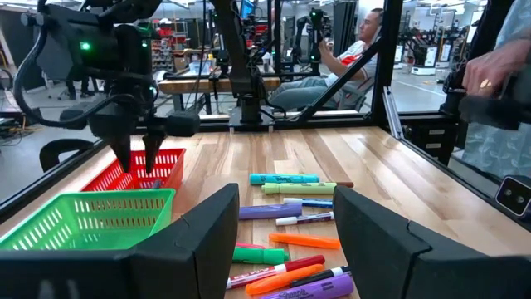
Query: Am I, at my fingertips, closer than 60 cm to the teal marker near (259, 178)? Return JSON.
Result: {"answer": true}
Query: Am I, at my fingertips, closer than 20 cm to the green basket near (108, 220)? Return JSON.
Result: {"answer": false}
